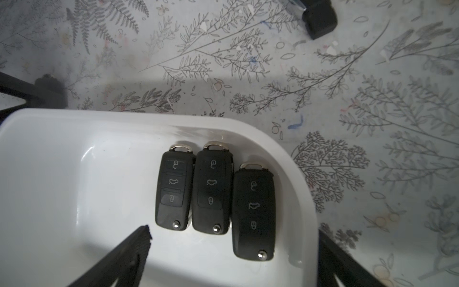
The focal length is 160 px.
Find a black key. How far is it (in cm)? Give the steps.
Location: (212, 182)
Edges: (192, 186), (231, 189)
Span in pixels = √((231 - 192)² + (189 - 186)²) = 39 px
True span ≈ 3.2 cm
Depth = focal length × true span / span in pixels = 160 × 3.2 / 39 = 13.1 cm
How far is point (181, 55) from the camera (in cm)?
16.1
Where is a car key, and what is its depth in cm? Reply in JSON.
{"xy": [177, 162], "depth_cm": 13.8}
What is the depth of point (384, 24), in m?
0.118
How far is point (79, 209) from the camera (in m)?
0.189
